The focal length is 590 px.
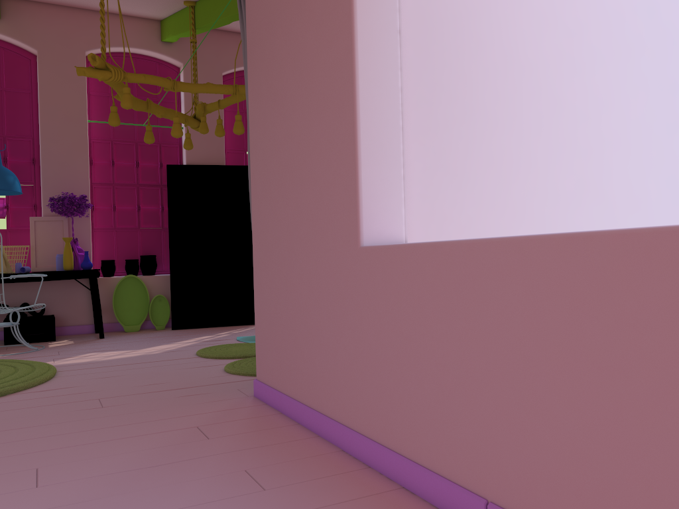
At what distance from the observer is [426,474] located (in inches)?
82.7

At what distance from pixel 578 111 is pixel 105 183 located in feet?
20.8

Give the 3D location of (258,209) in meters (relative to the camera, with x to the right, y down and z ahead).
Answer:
(-0.50, -0.32, 3.64)

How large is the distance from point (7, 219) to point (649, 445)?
7657 mm

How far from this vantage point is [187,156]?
8.06m

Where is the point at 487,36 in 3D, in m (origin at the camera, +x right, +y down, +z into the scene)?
(0.74, -1.13, 2.95)

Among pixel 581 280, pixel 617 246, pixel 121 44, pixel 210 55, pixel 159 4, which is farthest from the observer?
pixel 210 55

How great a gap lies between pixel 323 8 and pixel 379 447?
6.56 feet

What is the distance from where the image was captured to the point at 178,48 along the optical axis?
8012mm

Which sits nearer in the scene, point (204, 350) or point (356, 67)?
point (356, 67)

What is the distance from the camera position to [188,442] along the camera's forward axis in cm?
286

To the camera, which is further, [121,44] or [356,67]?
[121,44]

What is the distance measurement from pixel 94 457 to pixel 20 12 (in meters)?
6.56

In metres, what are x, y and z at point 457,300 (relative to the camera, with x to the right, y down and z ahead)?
(0.39, 0.13, 1.94)

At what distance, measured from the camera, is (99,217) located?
774 centimetres

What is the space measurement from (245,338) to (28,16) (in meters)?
4.81

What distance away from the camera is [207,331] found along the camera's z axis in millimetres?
7302

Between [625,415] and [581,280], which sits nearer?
[625,415]

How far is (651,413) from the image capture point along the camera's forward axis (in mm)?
1333

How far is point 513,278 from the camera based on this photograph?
1.71m

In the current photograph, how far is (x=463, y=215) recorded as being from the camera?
2.87 metres

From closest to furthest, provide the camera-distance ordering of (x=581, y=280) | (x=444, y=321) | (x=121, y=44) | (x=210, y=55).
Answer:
(x=581, y=280)
(x=444, y=321)
(x=121, y=44)
(x=210, y=55)

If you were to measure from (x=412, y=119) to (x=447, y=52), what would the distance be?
400 millimetres
